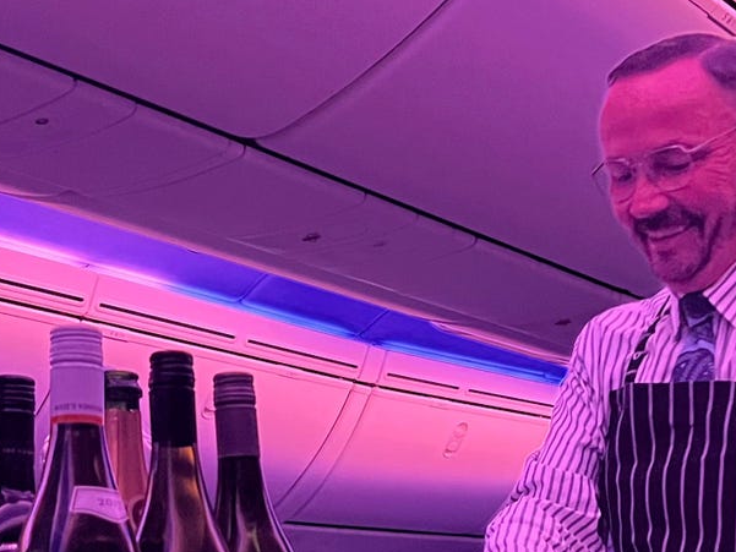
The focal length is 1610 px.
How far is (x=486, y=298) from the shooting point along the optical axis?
7.03 meters

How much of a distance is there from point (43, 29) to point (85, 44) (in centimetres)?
14

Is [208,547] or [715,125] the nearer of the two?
[208,547]

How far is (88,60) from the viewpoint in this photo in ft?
13.5

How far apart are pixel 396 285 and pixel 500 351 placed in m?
3.78

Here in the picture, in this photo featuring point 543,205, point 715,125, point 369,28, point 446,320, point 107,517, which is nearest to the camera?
point 107,517

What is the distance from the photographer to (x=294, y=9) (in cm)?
395

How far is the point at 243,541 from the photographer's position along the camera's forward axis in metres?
1.46

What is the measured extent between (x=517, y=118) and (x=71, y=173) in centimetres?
139

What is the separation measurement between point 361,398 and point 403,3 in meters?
5.88

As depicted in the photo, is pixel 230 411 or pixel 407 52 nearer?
pixel 230 411

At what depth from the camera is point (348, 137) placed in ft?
15.8

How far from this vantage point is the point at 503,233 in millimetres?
6018

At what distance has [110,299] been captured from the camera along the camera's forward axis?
7.75 m

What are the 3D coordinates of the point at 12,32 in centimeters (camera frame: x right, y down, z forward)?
(-86, -59, 391)

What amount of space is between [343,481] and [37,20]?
6.87 m

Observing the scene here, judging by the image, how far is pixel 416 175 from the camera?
17.2 ft

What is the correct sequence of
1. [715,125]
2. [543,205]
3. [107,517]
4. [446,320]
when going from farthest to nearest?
[446,320] > [543,205] > [715,125] > [107,517]

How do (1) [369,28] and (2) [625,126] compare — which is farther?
(1) [369,28]

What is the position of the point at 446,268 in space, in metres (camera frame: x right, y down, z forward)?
(0.31, -0.03, 6.46)

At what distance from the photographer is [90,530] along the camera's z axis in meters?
1.23

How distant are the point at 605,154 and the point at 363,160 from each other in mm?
2980

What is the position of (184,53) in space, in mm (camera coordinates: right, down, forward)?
(-469, -568, 4131)
